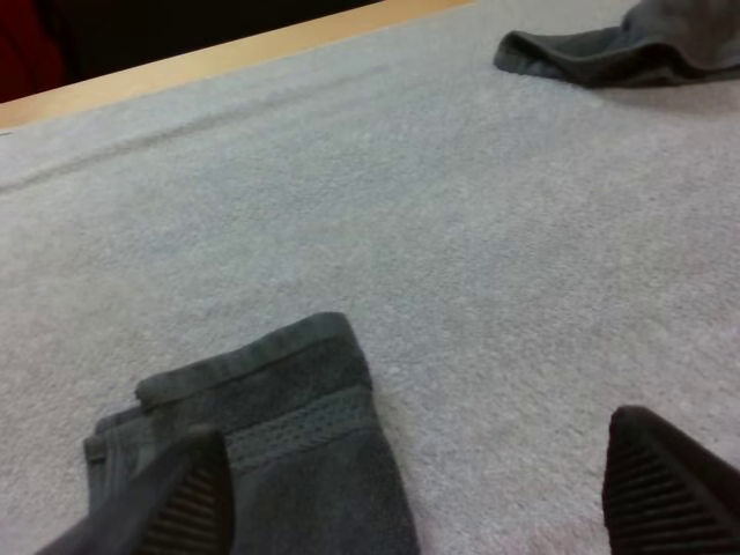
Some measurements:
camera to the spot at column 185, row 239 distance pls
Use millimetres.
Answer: Approximately 383 millimetres
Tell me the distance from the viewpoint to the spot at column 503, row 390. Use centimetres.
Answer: Approximately 29.6 centimetres
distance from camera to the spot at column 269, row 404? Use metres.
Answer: Approximately 0.291 metres
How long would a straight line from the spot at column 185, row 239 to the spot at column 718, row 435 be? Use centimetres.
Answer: Approximately 27.4 centimetres
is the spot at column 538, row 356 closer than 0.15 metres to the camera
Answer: No
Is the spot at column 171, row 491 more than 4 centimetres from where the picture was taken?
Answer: Yes
